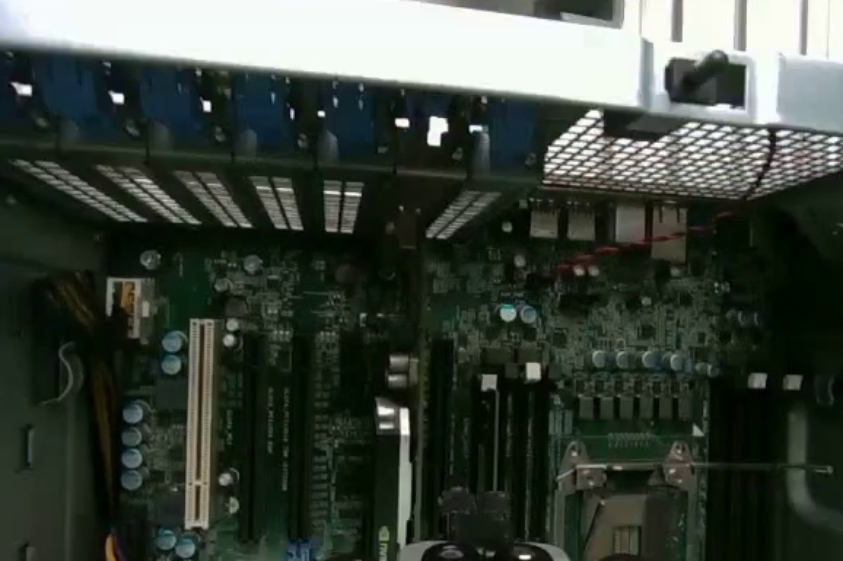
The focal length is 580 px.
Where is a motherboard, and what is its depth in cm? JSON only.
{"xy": [503, 382], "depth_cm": 25.8}
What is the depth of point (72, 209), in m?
0.20
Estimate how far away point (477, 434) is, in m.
0.27
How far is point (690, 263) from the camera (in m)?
0.29
